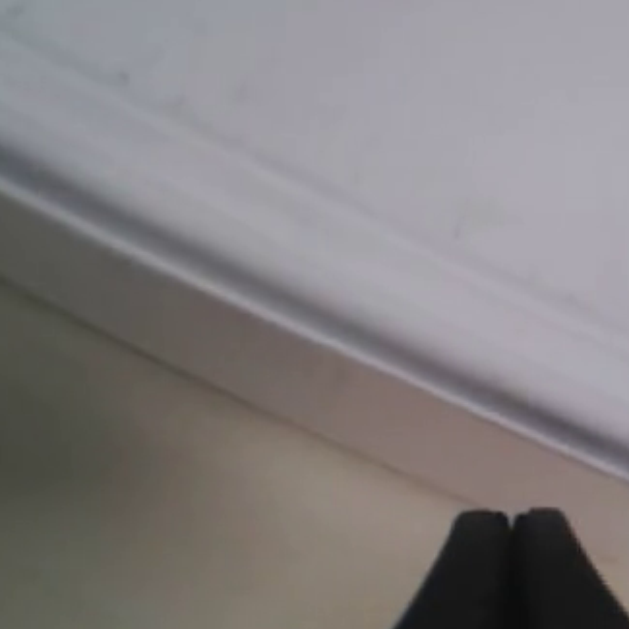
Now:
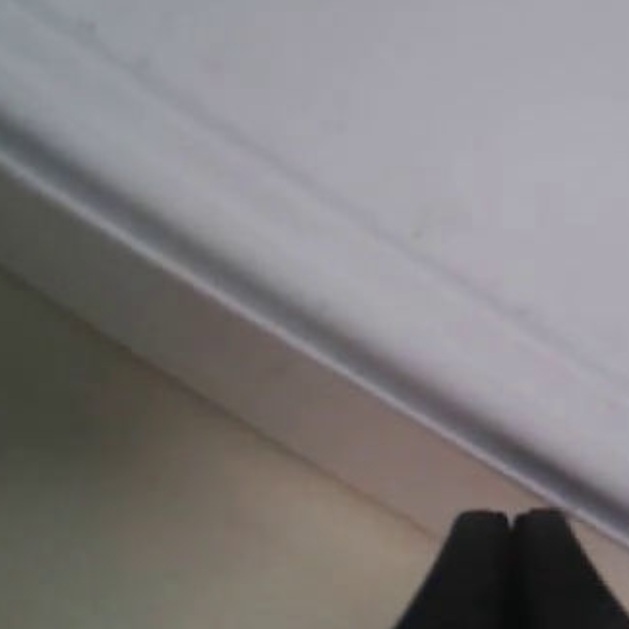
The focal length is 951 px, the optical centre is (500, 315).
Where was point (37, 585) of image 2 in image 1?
[183, 447]
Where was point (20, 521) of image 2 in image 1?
[160, 395]
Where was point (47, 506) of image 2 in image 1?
[181, 381]
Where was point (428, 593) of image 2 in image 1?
on the gripper
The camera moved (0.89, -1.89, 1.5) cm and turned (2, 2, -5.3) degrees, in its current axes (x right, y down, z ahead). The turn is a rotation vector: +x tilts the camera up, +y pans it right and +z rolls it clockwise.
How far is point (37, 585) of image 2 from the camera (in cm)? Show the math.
In image 1: (183, 447)
Lens distortion: small
With the camera's turn undone = (183, 447) rotated by (-2, -2, 5.3) degrees = (131, 451)
Parallax in y = 451 - 585 = -134 px
Pixels from centre = 451 - 315 = 136 px
Depth = (focal length × move down - pixels from centre × move ahead) / parallax = (951 × (-1.89) - 136 × 1.5) / (-134) = (-1797.39 - 204) / (-134) = -2001.39 / (-134) = 14.9 cm
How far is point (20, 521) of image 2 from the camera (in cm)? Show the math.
In image 1: (160, 395)
Lens distortion: small
With the camera's turn undone = (160, 395) rotated by (-2, -2, 5.3) degrees = (113, 396)
Parallax in y = 396 - 521 = -125 px
Pixels from centre = 396 - 315 = 81 px
Depth = (focal length × move down - pixels from centre × move ahead) / parallax = (951 × (-1.89) - 81 × 1.5) / (-125) = (-1797.39 - 121.5) / (-125) = -1918.89 / (-125) = 15.4 cm
